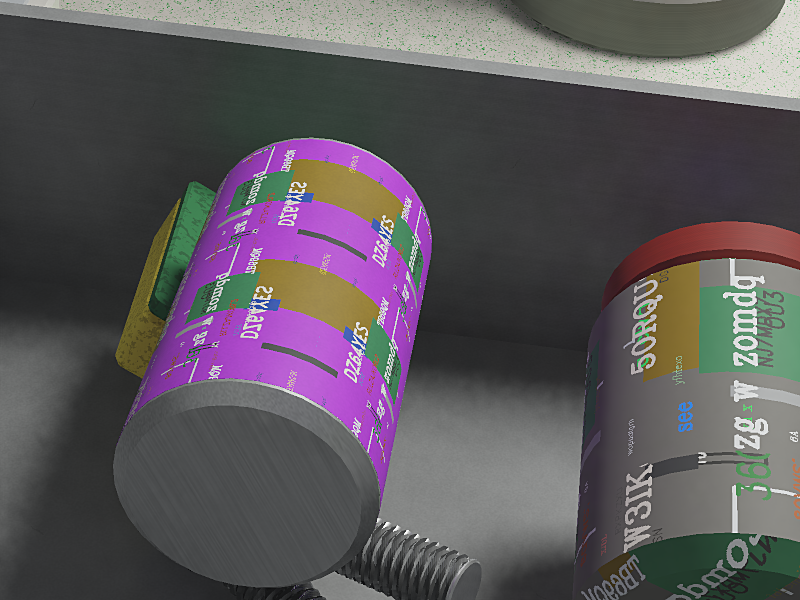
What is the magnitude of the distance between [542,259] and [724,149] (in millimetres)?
77

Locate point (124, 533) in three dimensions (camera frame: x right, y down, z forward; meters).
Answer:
(-0.088, 0.075, 0.578)

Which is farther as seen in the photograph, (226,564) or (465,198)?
(465,198)

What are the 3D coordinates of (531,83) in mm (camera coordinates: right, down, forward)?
(42, -69, 576)

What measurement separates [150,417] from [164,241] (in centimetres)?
15.1

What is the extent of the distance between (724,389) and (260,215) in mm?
130

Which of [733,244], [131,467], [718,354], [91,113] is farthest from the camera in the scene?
[91,113]

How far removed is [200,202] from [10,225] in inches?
3.64

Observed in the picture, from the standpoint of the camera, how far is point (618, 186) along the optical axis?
600mm

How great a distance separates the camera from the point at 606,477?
1.544 ft

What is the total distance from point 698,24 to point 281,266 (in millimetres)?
377

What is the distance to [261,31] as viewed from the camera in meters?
0.79

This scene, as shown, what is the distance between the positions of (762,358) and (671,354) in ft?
0.08

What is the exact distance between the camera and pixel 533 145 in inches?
23.31

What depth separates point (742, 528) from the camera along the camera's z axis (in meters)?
0.44

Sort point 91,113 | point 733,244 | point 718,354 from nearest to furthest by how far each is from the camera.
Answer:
point 718,354 → point 733,244 → point 91,113

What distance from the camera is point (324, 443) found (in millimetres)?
423

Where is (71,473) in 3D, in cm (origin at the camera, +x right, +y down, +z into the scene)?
(-10.8, 5.7, 59.5)

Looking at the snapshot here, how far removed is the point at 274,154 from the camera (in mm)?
509

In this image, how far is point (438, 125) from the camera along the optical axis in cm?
59.1

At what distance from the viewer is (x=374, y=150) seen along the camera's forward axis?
60.1cm

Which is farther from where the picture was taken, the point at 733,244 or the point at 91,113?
the point at 91,113

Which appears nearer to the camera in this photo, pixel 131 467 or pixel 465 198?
pixel 131 467
